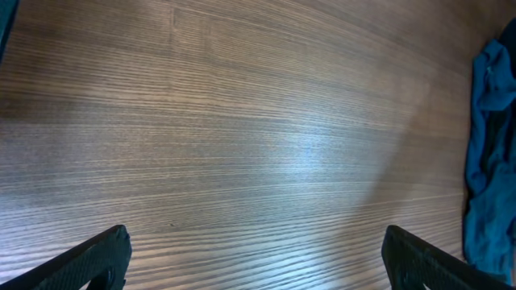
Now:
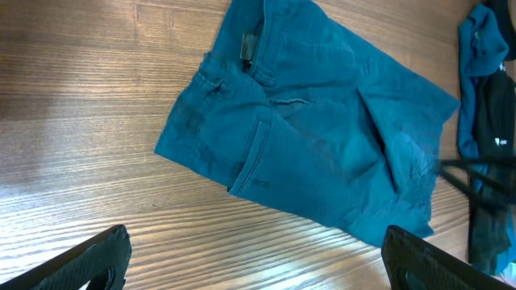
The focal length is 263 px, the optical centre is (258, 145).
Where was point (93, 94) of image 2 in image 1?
[119, 100]
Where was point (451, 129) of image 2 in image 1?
[459, 160]
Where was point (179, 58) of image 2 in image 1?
[212, 69]
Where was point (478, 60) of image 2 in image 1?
[491, 94]
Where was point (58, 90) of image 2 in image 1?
[83, 93]
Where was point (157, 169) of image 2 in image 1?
[179, 186]
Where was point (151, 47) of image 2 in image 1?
[185, 55]
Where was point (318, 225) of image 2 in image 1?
[332, 253]
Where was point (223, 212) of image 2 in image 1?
[242, 235]
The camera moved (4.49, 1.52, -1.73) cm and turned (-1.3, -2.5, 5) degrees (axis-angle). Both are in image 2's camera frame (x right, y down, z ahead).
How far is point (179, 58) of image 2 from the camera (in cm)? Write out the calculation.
Same point in image 1: (212, 69)
Lens distortion: small
With the camera's turn undone = (212, 69) rotated by (1.3, 2.5, -5) degrees = (217, 67)
Parallax in x = 217 - 179 = 38 px
Pixels from centre = 217 - 258 = -41 px
Depth = (focal length * move right - pixels from centre * move ahead) / parallax = (263 * 4.49 - (-41) * (-1.73)) / 38 = (1180.87 - 70.93) / 38 = 1109.94 / 38 = 29.2 cm
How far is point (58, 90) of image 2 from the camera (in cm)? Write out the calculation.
Same point in image 1: (83, 93)
Lens distortion: small
With the camera's turn undone = (83, 93) rotated by (1.3, 2.5, -5) degrees = (94, 103)
Parallax in x = 94 - 58 = 36 px
Pixels from centre = 94 - 258 = -164 px
Depth = (focal length * move right - pixels from centre * move ahead) / parallax = (263 * 4.49 - (-164) * (-1.73)) / 36 = (1180.87 - 283.72) / 36 = 897.15 / 36 = 24.9 cm
